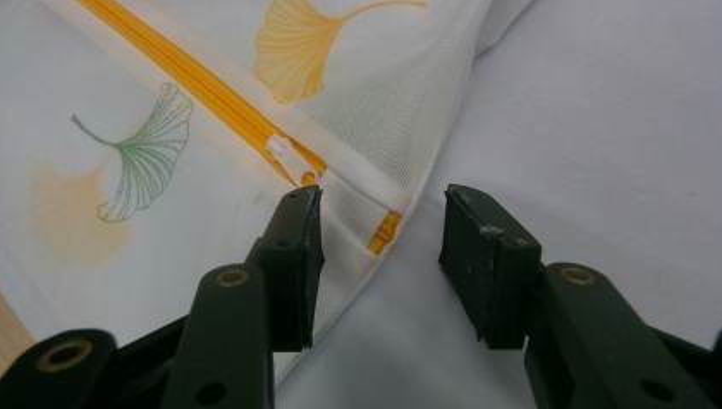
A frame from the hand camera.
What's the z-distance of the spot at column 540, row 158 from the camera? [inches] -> The spot at column 540, row 158 sits about 4.7 inches away.
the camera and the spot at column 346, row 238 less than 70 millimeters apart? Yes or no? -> no
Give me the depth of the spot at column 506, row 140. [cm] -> That's 12.2 centimeters.
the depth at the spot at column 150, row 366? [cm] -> The depth is 6.3 centimeters.
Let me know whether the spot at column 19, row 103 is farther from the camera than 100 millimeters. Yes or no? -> yes
